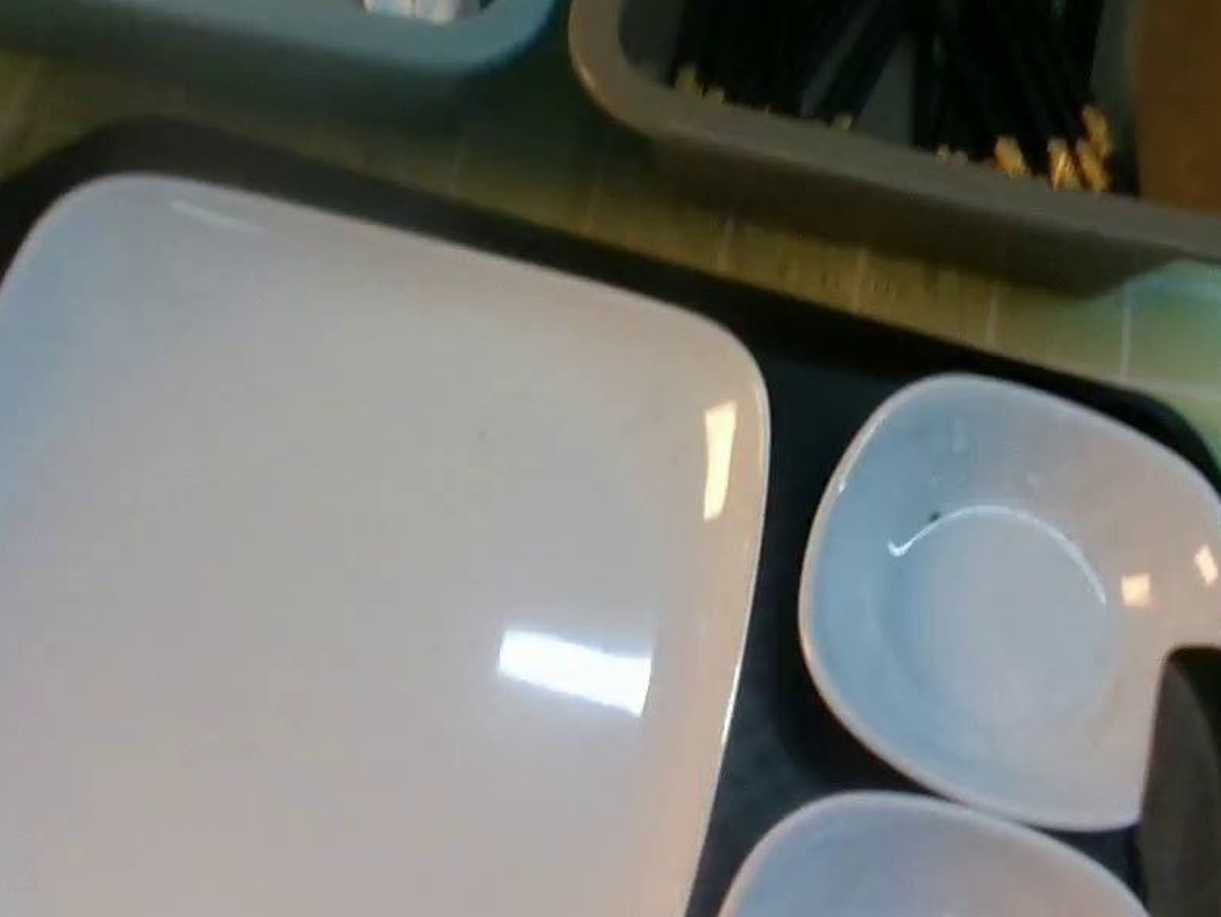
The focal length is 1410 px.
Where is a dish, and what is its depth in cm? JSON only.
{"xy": [1015, 591], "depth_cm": 44.9}
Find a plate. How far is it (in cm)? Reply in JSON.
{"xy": [249, 574], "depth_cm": 41.8}
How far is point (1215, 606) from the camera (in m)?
0.432
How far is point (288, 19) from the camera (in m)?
0.390
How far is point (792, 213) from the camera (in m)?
0.473
